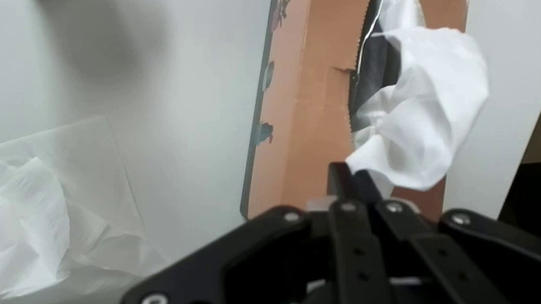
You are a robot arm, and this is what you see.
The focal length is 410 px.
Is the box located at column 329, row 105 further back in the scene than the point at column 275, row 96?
No
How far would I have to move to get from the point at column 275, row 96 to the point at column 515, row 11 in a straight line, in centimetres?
32.7
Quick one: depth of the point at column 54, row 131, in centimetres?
33.0
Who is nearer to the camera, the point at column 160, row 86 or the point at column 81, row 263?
point at column 81, row 263
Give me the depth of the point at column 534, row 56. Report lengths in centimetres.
45.1
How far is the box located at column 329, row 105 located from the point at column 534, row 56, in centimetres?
33.4
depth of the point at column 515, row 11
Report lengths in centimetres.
44.6
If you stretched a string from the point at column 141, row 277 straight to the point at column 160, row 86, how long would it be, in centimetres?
15.7
